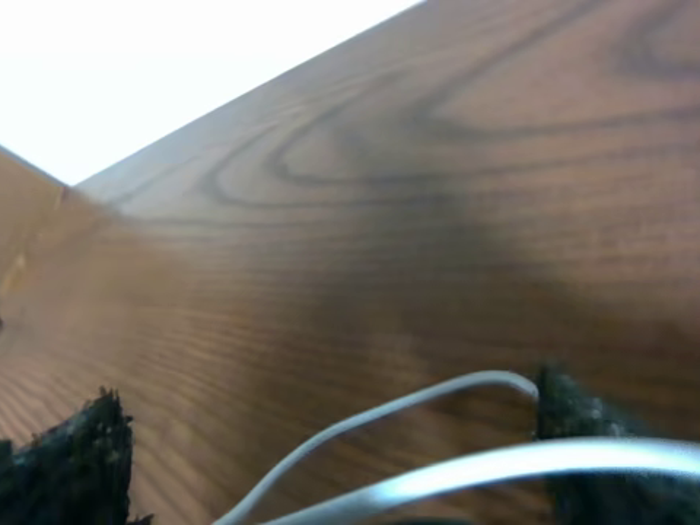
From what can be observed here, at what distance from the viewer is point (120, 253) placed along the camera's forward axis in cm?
42.4

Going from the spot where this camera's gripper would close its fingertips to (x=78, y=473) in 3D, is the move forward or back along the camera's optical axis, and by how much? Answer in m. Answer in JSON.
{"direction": "back", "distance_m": 0.023}

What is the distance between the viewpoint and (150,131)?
527 mm

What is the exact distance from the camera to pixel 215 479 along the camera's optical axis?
0.20 m

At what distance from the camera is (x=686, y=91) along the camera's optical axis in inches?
6.17

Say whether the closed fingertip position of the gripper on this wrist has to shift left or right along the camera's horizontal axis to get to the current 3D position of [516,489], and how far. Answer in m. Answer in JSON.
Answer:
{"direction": "right", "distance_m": 0.051}

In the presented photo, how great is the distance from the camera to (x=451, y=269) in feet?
0.59

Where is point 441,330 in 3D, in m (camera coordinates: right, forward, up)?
(0.032, 0.169, -0.024)

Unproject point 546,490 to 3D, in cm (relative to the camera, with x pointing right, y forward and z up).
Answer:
(3.2, 7.9, -3.7)

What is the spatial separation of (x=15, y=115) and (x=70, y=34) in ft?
0.84

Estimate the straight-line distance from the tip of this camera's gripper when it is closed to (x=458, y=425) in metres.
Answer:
0.07

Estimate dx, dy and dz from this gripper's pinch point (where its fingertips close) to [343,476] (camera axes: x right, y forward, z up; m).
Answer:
(0.004, 0.068, -0.039)

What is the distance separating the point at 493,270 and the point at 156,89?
41.1 centimetres

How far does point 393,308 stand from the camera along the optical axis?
0.614ft

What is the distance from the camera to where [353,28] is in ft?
1.08

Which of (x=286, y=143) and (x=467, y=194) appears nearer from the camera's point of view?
(x=467, y=194)

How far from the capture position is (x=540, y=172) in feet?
0.58

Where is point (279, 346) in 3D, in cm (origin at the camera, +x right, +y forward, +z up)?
(-3.3, 21.8, -3.9)

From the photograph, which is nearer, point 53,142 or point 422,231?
point 422,231

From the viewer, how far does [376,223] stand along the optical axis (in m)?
0.22

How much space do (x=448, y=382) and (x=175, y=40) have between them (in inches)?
14.49

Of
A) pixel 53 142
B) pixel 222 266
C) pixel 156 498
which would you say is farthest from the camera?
pixel 53 142

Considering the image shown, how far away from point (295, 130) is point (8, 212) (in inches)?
24.32

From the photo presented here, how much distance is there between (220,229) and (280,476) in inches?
7.11

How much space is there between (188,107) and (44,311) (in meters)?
0.27

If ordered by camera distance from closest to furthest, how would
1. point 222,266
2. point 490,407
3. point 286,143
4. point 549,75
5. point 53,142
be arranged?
point 490,407, point 549,75, point 222,266, point 286,143, point 53,142
